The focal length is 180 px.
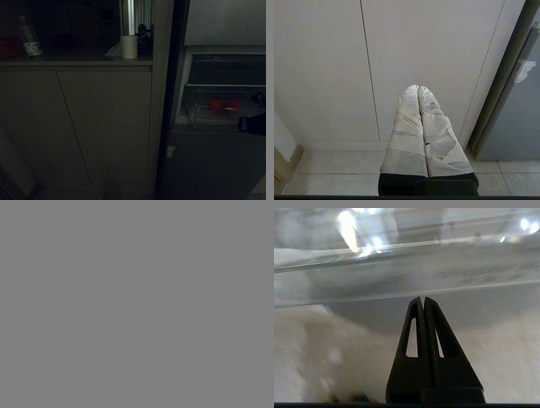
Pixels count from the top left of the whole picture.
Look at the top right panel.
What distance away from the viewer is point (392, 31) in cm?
68.0

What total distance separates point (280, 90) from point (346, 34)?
462 millimetres

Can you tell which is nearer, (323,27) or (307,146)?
(323,27)

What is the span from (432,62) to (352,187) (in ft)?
2.73

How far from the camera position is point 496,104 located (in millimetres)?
930

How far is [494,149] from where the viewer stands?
114.5cm

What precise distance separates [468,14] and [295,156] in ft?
3.96

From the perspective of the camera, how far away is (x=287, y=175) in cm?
100.6

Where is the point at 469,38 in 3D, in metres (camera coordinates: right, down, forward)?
(0.248, -0.246, 0.724)

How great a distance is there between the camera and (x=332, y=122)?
102.1 centimetres

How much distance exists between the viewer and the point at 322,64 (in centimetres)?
76.2

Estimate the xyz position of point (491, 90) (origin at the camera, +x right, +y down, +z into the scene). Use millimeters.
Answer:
(440, -50, 952)

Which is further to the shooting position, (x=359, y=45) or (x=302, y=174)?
(x=302, y=174)

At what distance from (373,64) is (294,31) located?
31.7cm

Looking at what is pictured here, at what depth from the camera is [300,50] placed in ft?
2.35

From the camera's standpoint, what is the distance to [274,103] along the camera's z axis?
0.90 meters
